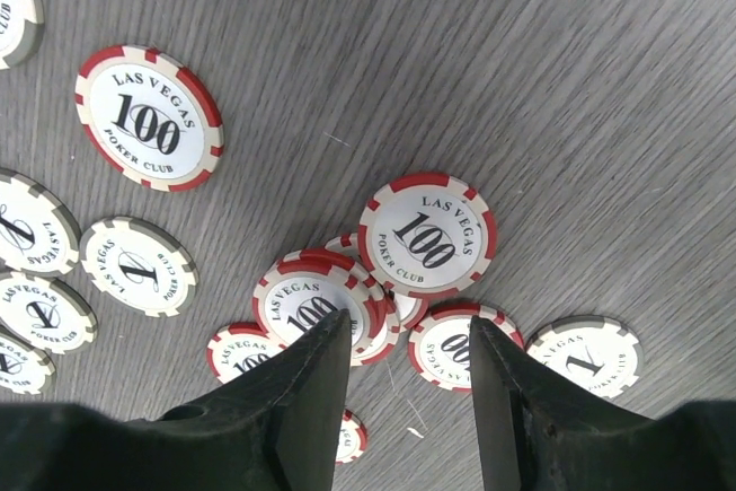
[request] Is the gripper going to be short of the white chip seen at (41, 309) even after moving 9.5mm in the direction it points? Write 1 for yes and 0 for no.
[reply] 1
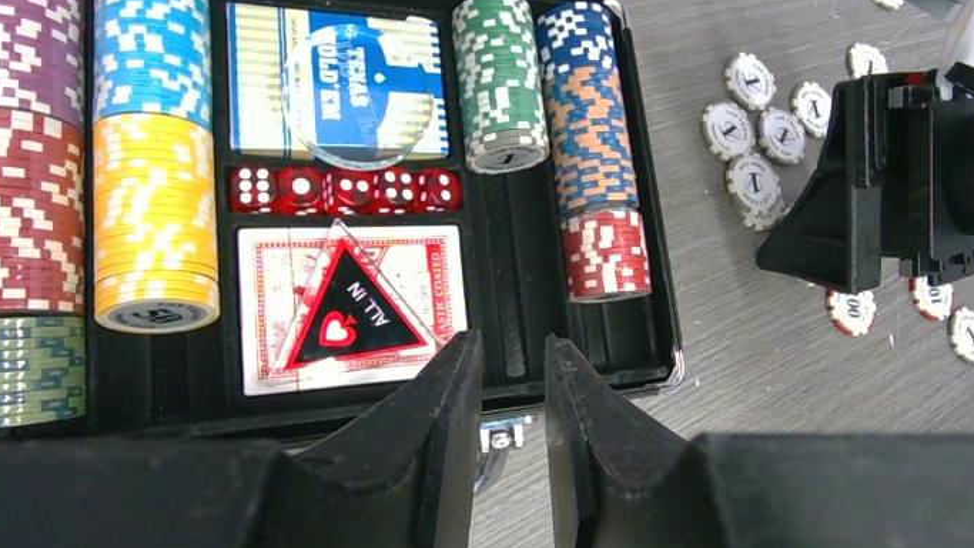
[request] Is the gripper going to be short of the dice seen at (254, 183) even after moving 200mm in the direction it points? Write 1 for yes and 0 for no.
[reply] 0
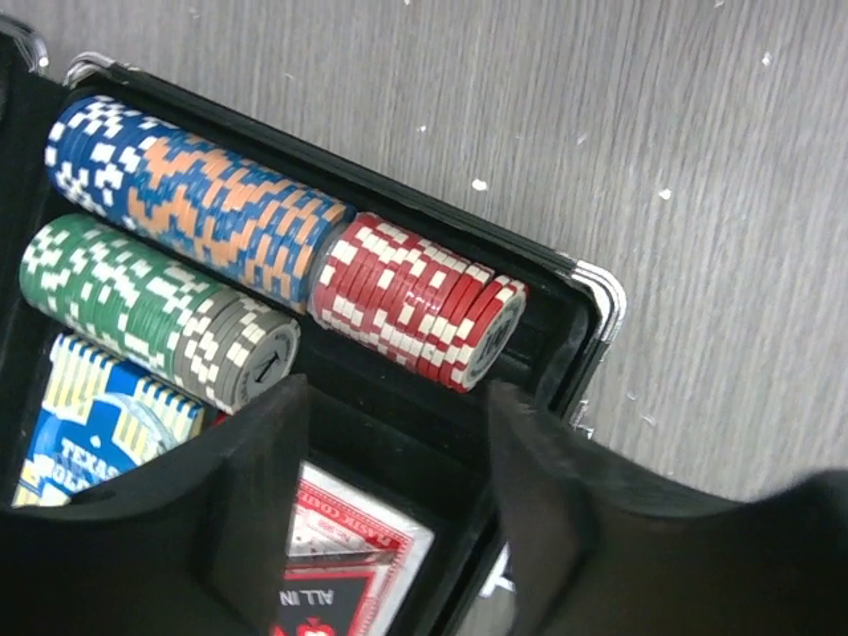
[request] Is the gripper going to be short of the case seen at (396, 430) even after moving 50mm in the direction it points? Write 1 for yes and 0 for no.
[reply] 0
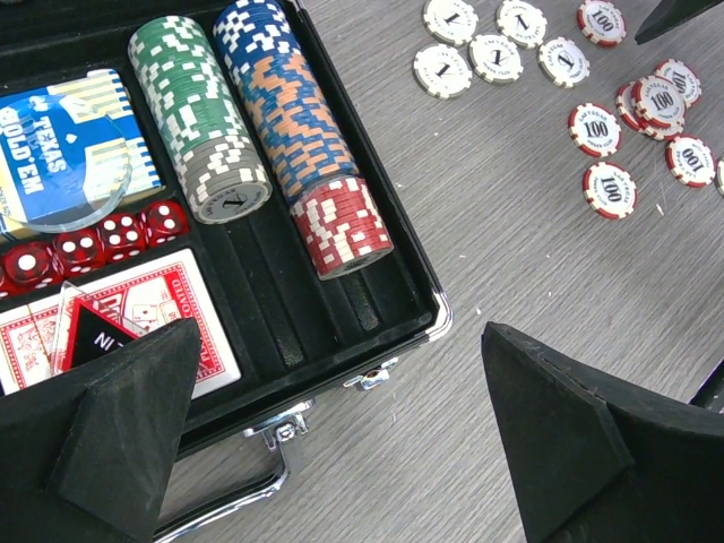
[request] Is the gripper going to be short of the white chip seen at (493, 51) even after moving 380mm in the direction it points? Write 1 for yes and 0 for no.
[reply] 0
